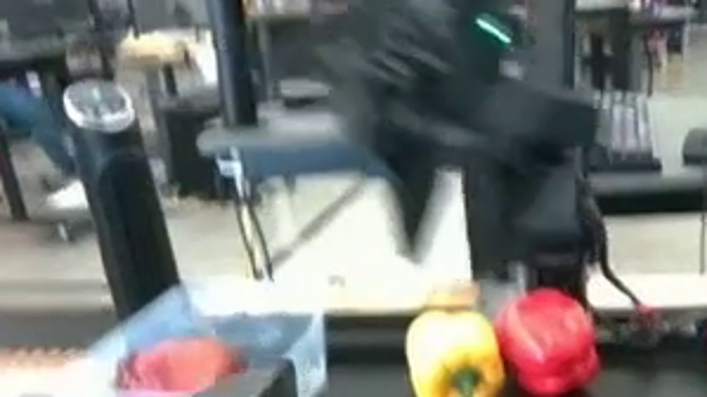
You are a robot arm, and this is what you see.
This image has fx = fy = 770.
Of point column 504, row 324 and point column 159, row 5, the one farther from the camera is point column 159, row 5.
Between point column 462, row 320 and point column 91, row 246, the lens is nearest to point column 462, row 320.
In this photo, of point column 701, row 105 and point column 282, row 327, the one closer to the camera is point column 282, row 327.
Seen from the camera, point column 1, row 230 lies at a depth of 14.8 feet.
